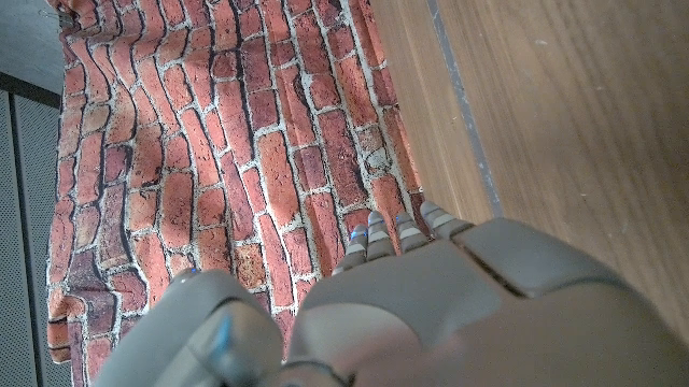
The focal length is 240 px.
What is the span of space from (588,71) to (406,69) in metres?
0.319

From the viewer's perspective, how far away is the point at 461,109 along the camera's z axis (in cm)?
24.7

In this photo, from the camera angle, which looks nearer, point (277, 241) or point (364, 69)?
point (277, 241)

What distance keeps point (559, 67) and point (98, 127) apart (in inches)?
35.25

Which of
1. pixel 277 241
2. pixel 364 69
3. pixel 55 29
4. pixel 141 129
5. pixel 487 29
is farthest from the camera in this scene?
pixel 55 29

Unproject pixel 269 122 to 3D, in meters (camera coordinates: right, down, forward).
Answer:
(-0.149, -0.153, 0.511)

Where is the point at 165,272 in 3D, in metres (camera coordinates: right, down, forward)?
(-0.372, 0.143, 0.511)

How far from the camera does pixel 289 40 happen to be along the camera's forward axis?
586mm

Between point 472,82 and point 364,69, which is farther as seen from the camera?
point 364,69

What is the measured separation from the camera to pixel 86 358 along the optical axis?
502mm

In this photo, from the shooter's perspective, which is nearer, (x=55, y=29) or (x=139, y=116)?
(x=139, y=116)

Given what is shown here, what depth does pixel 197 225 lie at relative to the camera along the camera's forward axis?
0.523m

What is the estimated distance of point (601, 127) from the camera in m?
0.114

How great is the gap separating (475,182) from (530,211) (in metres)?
0.080

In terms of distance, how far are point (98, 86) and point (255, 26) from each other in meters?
0.477

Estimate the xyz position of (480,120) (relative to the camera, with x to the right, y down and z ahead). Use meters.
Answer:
(0.128, -0.065, 0.217)

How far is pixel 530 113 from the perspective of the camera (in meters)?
0.156

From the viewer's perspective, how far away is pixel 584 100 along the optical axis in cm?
11.9

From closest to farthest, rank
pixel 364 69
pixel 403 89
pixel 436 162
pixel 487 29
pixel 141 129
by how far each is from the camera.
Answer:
pixel 487 29 → pixel 436 162 → pixel 403 89 → pixel 364 69 → pixel 141 129

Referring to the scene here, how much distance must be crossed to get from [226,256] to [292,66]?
0.417m

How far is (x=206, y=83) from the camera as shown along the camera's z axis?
1.804ft

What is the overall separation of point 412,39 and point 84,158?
2.552 feet

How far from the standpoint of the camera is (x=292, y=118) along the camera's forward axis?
1.680 ft
